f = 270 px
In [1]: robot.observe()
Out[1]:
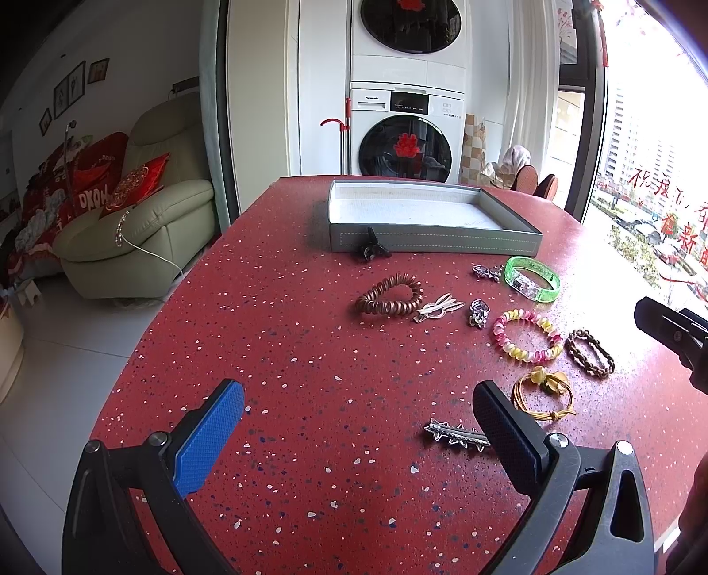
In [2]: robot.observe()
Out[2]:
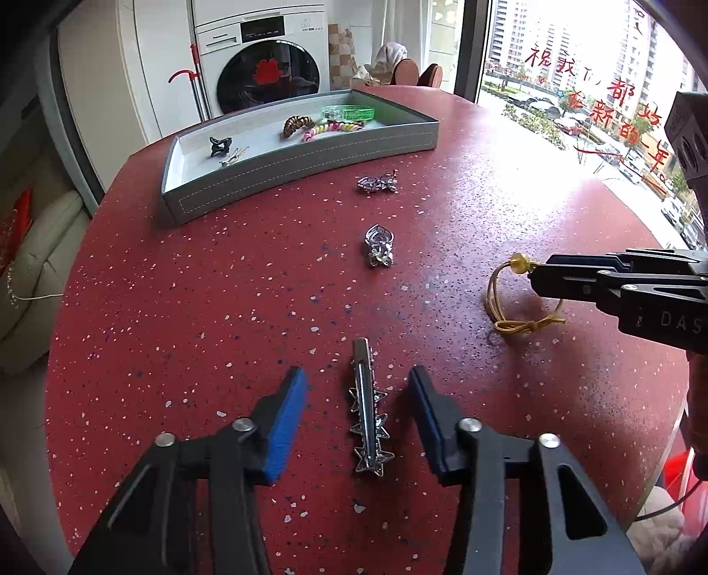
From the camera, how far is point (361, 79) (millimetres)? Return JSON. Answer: {"value_mm": 893}
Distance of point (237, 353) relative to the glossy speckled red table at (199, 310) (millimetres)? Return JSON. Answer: {"value_mm": 45}
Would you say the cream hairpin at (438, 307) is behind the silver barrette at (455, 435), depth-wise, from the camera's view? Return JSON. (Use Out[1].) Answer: {"value": true}
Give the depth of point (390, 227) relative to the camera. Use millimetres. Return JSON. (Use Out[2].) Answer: {"value_mm": 193}
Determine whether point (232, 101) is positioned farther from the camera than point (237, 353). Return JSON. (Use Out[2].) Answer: {"value": true}
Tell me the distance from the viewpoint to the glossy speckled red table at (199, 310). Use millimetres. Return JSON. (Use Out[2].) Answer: {"value_mm": 153}
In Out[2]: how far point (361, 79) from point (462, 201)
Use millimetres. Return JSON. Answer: {"value_mm": 1110}
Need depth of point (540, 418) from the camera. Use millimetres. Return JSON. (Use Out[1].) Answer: {"value_mm": 136}
